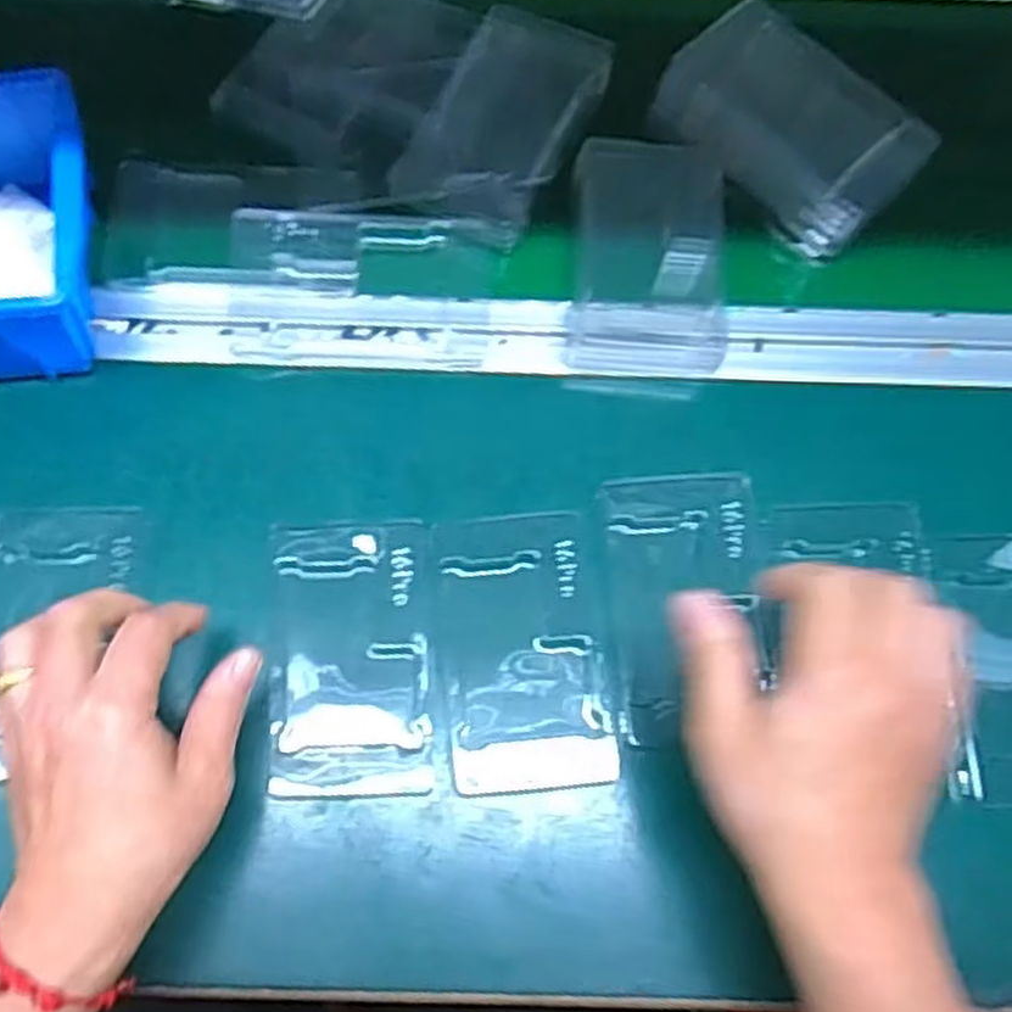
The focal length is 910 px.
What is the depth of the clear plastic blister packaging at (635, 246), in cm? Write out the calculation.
Opposite edges: (645, 141), (642, 382)
Real span: about 12.5 cm
Apparent span = sqrt((645 - 642)^2 + (382 - 141)^2) = 241 px
Distance = focal length * real span / apparent span = 910 * 12.5 / 241 = 47.2 cm
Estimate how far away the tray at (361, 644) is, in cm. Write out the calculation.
Opposite edges: (347, 524), (347, 800)
Real span: about 12.7 cm
Apparent span = 800 - 524 = 276 px
Distance = focal length * real span / apparent span = 910 * 12.7 / 276 = 41.9 cm
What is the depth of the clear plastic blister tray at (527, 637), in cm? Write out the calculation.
Opposite edges: (501, 517), (539, 793)
Real span: about 12.9 cm
Apparent span = sqrt((539 - 501)^2 + (793 - 517)^2) = 279 px
Distance = focal length * real span / apparent span = 910 * 12.9 / 279 = 42.1 cm
